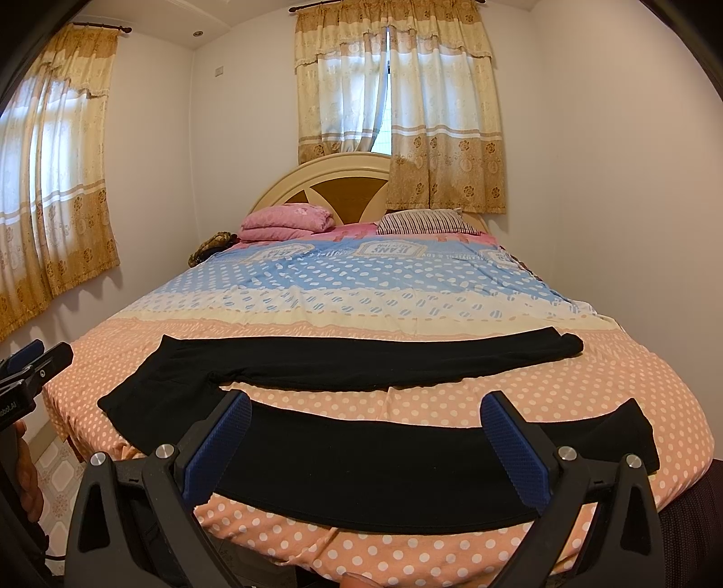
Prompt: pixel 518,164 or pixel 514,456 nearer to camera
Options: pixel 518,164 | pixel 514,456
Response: pixel 514,456

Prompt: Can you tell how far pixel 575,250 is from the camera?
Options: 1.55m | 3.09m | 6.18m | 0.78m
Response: 1.55m

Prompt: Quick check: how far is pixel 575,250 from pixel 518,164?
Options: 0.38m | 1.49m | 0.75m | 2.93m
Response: 0.75m

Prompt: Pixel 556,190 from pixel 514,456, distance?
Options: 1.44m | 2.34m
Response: 2.34m

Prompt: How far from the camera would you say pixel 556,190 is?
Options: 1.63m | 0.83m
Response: 1.63m

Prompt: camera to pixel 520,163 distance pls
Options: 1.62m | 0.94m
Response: 1.62m

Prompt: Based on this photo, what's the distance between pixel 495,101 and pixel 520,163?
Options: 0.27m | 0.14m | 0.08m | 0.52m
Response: 0.52m

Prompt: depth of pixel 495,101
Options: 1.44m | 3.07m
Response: 1.44m

